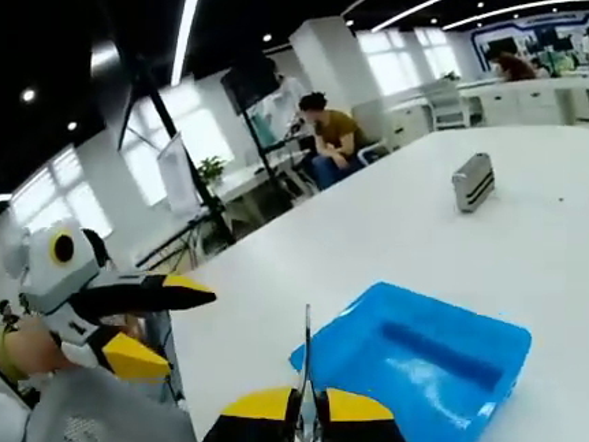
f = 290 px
1. Along the viewing direction, how far away is point x=178, y=125? Tell me briefly.
Roughly 3.875 metres.
2. what is distance between point x=297, y=48 and point x=257, y=375
Answer in a sentence.
It's about 4.288 metres.
3. Estimate depth: point x=410, y=193. Tell me briefly.
Somewhere near 0.586 metres.
4. Could you tell me how far apart point x=410, y=193 and point x=178, y=125 really are? Tell me briefly.
~4.068 metres
5. Work out how much farther point x=316, y=86 lies from the camera than point x=417, y=356 does. Tell me briefly.
Something like 3.586 metres.
